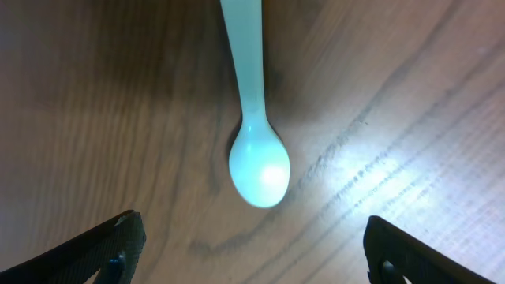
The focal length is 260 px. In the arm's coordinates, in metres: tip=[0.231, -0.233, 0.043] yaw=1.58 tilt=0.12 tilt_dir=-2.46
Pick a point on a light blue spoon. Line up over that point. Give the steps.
Light blue spoon: at (258, 155)
Going straight down, the gripper lands at: (257, 175)
Offset right in the picture ≈ 0.000 m
Offset up in the picture ≈ 0.012 m
Picture right, in the arm's axes = (cos(yaw), sin(yaw)) = (cos(1.58), sin(1.58)) = (-0.009, 1.000)
Picture up, in the arm's axes = (-sin(yaw), cos(yaw)) = (-1.000, -0.009)
Move = offset right × picture right + offset up × picture up = 0.000 × (-0.009, 1.000) + 0.012 × (-1.000, -0.009) = (-0.012, 0.000) m
Target = tip + move = (0.231, -0.233) + (-0.012, 0.000) = (0.219, -0.233) m
Length of the move = √((-0.012)² + 0.000²) = 0.012 m
Already lined up (within 0.02 m)? 0.012 < 0.02, so yes
